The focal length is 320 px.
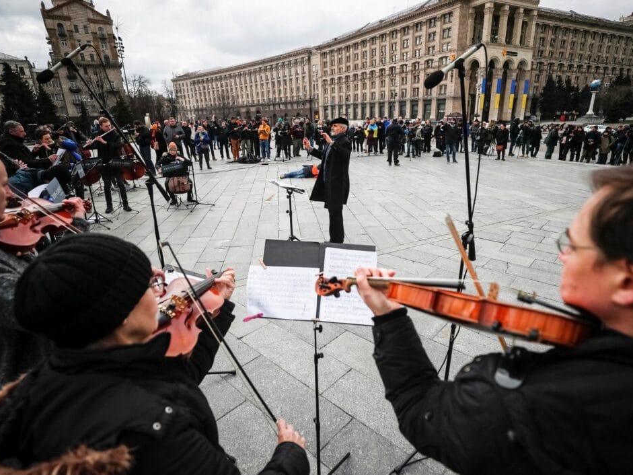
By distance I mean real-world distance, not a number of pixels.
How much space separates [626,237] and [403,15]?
217 feet

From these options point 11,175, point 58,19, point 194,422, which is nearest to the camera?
point 194,422

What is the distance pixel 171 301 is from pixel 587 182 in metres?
1.68

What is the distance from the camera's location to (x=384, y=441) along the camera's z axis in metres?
2.08

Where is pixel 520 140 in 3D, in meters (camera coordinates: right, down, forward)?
(10.26, -4.85, 16.09)

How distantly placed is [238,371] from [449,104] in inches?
2247

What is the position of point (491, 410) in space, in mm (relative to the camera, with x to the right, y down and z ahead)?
(412, 409, 757)

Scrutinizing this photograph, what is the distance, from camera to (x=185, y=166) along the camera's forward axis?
7276 mm

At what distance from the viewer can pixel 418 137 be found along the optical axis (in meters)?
16.2

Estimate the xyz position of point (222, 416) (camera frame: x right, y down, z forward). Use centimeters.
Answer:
(-67, 128, 230)

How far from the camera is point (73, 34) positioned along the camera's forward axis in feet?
151

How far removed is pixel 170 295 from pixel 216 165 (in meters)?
13.8

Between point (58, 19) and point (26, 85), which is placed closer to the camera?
point (26, 85)

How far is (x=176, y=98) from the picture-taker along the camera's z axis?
214 feet

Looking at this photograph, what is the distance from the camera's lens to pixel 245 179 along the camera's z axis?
35.9 feet

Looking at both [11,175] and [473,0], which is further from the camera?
[473,0]

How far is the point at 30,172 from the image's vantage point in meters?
6.01

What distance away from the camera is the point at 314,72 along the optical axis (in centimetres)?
7287

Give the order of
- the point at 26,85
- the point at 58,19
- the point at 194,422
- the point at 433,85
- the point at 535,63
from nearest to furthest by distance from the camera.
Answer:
the point at 194,422 → the point at 433,85 → the point at 26,85 → the point at 58,19 → the point at 535,63

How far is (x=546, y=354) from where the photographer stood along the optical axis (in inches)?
31.3

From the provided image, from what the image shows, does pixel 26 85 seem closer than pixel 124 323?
No

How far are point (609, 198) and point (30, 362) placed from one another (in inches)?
91.4

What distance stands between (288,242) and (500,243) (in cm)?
452
